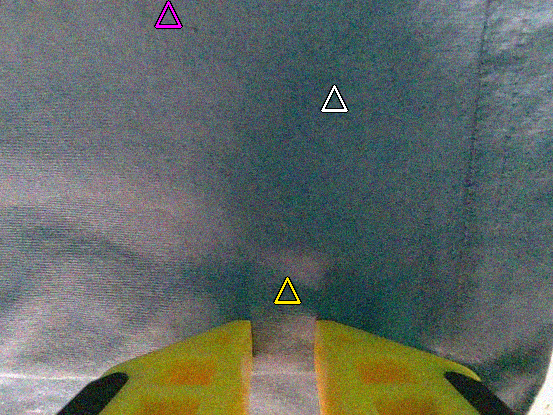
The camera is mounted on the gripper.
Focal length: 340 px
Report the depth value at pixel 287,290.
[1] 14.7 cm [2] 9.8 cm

2

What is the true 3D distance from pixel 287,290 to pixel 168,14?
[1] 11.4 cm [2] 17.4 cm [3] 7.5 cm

3

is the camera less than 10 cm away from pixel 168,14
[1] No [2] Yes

2

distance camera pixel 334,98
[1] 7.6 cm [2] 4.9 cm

1

